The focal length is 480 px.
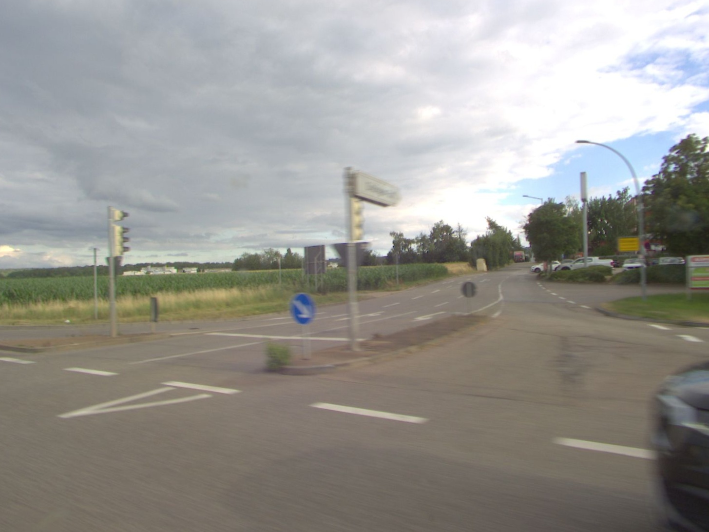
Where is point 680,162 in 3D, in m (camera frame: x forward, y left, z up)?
(37.30, -25.30, 7.72)

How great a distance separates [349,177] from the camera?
400 inches

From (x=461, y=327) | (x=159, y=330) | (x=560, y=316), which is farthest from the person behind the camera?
(x=560, y=316)

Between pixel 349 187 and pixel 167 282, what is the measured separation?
35.4 metres

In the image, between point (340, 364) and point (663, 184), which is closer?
point (340, 364)

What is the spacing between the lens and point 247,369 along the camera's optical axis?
29.5ft

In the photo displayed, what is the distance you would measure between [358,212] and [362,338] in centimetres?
416

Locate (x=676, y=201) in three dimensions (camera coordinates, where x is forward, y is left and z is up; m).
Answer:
(36.68, -24.59, 4.75)

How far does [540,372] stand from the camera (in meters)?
8.33

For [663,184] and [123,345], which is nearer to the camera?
[123,345]

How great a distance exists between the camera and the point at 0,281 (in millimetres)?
42497

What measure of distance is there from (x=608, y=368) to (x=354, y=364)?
4.54m

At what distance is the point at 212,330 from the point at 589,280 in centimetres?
3596

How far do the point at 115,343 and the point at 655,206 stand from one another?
3860 centimetres

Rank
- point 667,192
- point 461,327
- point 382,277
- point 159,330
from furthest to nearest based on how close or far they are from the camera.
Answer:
point 382,277 > point 667,192 > point 159,330 > point 461,327

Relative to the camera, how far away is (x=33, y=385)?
7710 mm

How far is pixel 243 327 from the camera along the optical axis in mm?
17697

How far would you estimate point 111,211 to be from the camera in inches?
557

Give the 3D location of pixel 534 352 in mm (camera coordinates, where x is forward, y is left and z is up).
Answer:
(10546, -3992, -1838)

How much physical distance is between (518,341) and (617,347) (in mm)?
2246

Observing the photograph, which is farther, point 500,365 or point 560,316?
point 560,316

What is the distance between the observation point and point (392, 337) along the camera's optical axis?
40.4 ft

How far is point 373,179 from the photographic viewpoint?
10806 millimetres
